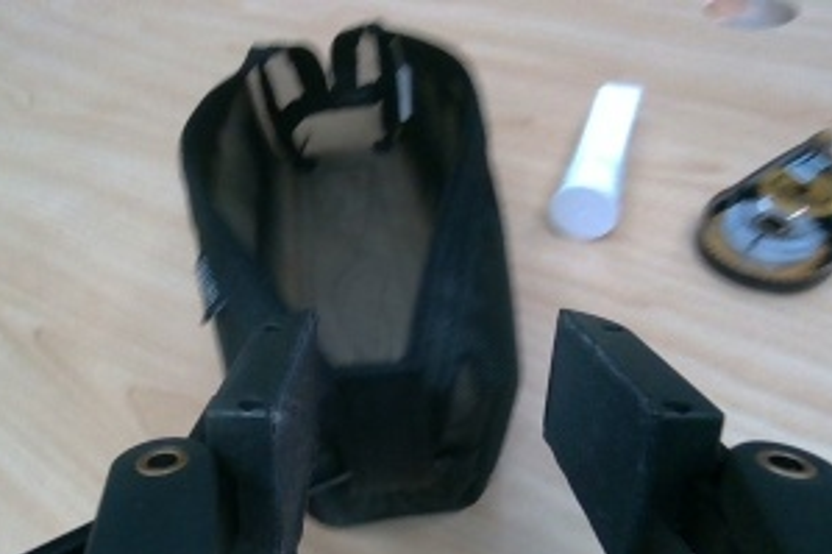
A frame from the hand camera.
Of the left or right border of the picture, which does the white tube sit away from?
=> Left.
Would taping a card over the left half of the image leave the white tube mostly uncovered?
=> Yes.
